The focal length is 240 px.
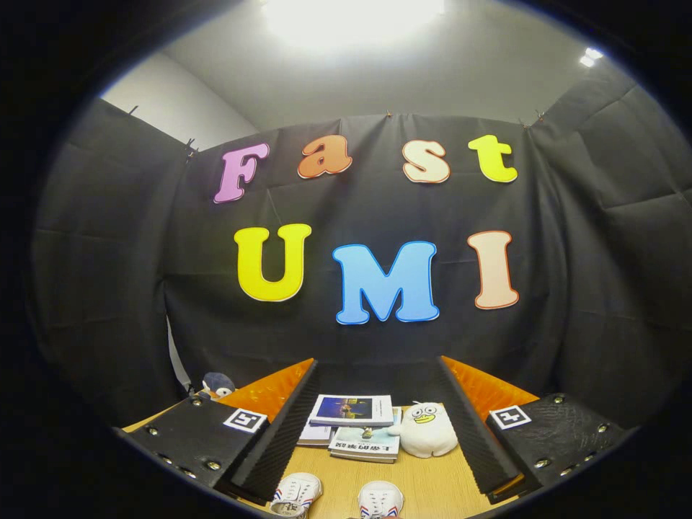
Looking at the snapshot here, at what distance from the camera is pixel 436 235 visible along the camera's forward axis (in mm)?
736

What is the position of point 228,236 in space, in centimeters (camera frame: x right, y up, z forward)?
(-47.3, 11.0, 86.8)

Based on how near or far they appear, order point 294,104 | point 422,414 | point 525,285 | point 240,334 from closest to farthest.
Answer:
1. point 422,414
2. point 525,285
3. point 240,334
4. point 294,104

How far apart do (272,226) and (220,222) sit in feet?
0.86

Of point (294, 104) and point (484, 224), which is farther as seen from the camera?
point (294, 104)

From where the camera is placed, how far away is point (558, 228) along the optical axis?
583mm

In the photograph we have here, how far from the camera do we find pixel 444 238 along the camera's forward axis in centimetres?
73.0

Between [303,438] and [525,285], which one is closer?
[303,438]

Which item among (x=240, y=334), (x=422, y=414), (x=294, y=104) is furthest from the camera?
(x=294, y=104)

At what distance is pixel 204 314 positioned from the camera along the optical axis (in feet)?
2.79

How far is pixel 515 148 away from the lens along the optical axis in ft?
2.31

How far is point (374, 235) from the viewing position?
772 mm

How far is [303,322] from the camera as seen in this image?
0.78m

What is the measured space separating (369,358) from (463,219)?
0.63 meters

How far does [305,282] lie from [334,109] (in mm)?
1640

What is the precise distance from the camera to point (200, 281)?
868 millimetres

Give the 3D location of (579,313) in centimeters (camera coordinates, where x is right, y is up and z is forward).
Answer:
(74.9, -19.6, 46.7)

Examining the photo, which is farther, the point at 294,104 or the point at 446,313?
the point at 294,104

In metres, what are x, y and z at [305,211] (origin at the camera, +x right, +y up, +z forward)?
(-0.146, 0.196, 0.826)

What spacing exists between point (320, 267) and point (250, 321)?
0.36 metres

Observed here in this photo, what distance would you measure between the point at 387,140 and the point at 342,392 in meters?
1.10

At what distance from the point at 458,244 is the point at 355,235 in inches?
13.65

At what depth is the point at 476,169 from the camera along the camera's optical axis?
73.5 cm
